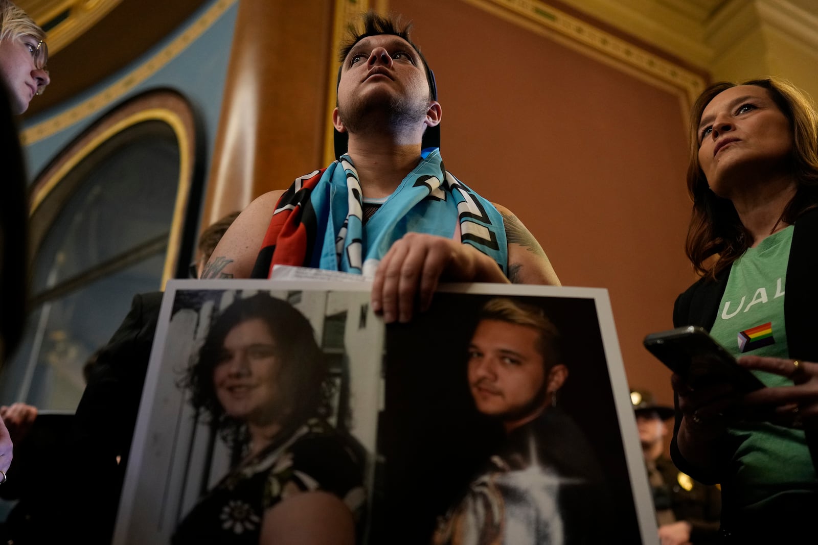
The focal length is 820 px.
Prompt: Okay, and how long is the black smartphone at pixel column 699, row 358?
Response: 13.6 centimetres

Prompt: How far does the camera sit from the black smartphone at pixel column 699, row 358?
Response: 87.6 centimetres

